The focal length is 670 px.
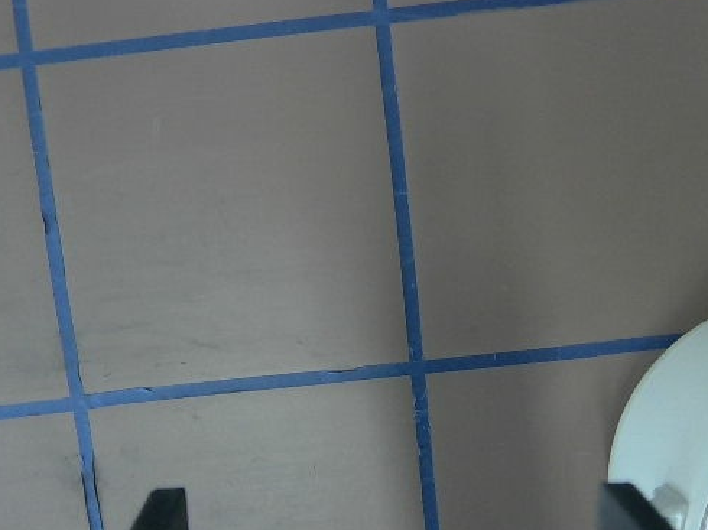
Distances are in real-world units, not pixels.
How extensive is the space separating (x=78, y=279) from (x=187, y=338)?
0.085 m

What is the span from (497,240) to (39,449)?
0.352 meters

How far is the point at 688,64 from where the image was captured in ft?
1.447

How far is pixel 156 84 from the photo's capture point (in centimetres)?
44.1

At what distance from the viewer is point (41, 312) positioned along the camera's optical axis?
1.501 feet

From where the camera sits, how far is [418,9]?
0.436m

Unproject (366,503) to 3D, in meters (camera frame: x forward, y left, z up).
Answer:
(0.473, -0.009, -0.168)

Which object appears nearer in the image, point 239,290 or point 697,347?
point 697,347

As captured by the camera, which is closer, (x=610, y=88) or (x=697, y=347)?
(x=697, y=347)

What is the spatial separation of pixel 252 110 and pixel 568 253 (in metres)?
0.233

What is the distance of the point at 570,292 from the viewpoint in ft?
1.501

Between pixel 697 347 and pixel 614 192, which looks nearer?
pixel 697 347

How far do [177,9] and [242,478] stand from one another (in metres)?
0.324

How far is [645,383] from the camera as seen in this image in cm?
42.9

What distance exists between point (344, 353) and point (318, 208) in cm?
10.1

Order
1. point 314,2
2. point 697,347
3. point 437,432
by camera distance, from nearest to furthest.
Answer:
1. point 697,347
2. point 314,2
3. point 437,432

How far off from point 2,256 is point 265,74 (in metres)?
0.219

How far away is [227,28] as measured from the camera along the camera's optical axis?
17.17 inches

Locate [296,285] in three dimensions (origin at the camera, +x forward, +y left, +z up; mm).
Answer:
(456, 39, -14)

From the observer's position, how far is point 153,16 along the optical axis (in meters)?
0.436

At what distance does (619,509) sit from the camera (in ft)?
0.444

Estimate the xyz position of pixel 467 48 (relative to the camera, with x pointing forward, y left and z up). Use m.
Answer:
(0.439, -0.074, 0.142)

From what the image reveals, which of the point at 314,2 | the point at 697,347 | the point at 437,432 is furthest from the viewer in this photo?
the point at 437,432
